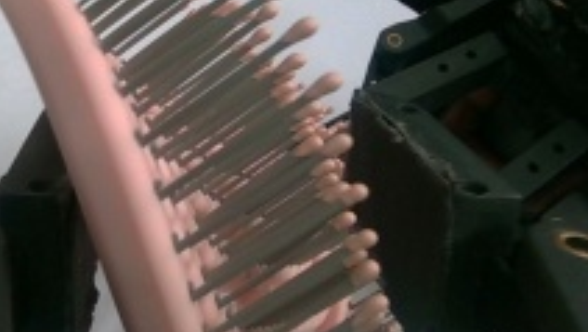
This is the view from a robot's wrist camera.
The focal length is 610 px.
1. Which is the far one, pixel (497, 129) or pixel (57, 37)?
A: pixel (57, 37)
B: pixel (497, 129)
B
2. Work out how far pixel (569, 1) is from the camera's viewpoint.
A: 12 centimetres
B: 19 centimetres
B
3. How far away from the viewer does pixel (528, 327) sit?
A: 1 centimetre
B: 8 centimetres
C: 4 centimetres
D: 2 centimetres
B
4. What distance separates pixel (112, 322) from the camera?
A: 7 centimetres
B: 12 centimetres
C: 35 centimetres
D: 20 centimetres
D
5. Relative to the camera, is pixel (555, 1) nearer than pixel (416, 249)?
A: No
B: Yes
A
